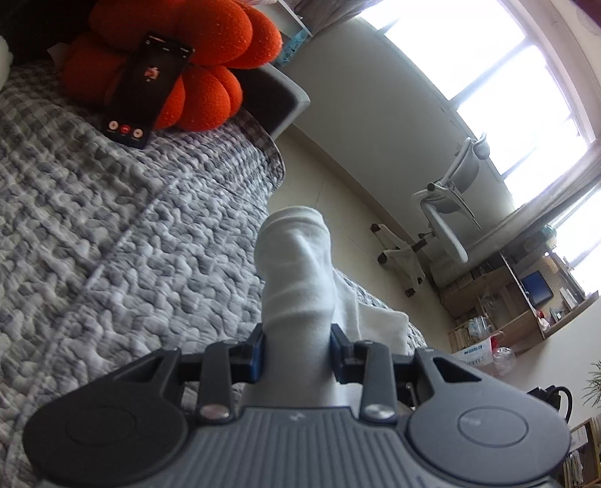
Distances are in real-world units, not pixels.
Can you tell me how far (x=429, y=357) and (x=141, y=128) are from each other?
411 millimetres

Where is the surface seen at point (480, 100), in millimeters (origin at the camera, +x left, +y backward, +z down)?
(-1443, -1566, -1286)

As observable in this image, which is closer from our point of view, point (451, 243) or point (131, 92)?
point (131, 92)

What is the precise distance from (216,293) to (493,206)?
99.17 inches

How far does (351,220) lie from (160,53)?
1672mm

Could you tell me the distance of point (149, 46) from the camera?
0.783ft

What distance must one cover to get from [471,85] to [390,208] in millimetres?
1281

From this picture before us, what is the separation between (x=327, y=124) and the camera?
1.931 meters

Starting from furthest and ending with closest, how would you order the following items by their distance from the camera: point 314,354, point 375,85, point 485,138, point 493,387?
point 375,85, point 485,138, point 314,354, point 493,387

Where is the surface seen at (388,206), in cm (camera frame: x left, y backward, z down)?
(-77.7, -223.4, -48.7)

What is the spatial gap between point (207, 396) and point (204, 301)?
200mm

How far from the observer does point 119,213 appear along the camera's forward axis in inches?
10.07

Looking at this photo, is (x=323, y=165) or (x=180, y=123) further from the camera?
(x=323, y=165)

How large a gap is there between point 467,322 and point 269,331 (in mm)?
2223

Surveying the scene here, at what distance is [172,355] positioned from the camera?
87mm

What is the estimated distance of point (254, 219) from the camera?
0.376 m

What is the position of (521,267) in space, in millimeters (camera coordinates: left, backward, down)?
(-2087, -1980, 24)

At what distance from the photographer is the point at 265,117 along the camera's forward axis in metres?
0.587

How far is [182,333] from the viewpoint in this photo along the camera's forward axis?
0.735 ft

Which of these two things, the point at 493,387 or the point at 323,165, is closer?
the point at 493,387

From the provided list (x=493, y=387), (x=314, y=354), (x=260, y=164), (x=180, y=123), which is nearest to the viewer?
(x=493, y=387)

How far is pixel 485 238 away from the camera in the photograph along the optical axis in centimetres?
199.5

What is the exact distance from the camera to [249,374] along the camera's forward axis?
0.099 metres
